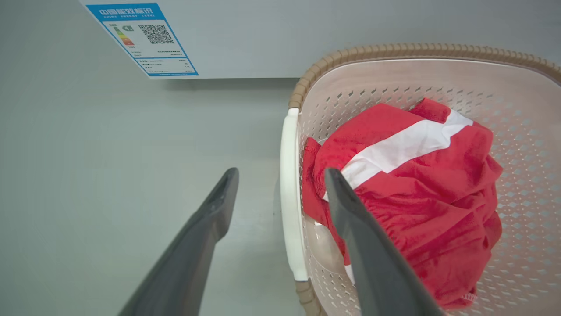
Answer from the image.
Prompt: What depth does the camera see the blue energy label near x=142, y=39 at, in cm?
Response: ~23.4 cm

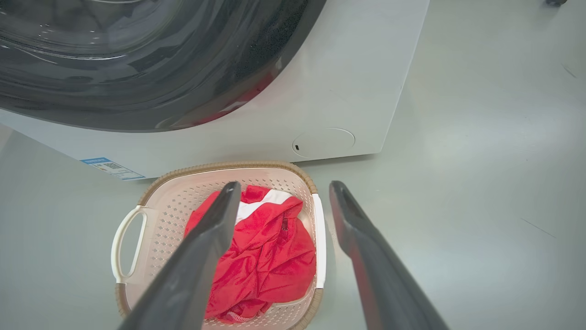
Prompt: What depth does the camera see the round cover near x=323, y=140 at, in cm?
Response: ~38.7 cm

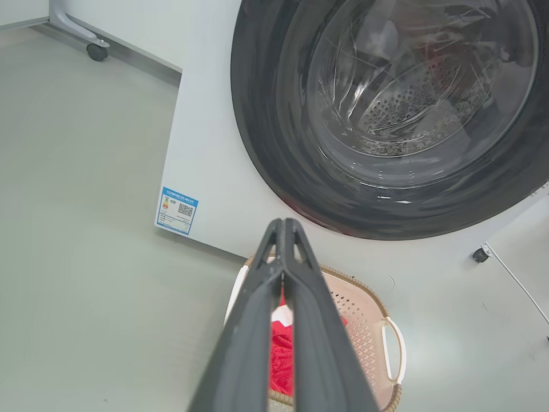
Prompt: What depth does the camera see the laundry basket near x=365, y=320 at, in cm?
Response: ~53.9 cm

